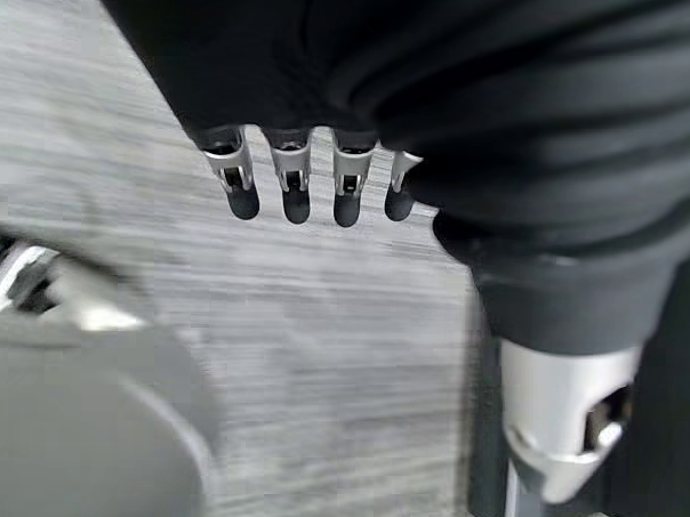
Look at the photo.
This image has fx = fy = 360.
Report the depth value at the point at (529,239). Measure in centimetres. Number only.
6.1
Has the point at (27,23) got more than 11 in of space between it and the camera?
Yes
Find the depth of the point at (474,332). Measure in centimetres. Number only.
80.2
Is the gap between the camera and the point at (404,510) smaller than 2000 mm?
Yes
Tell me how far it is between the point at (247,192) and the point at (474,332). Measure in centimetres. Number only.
73.9
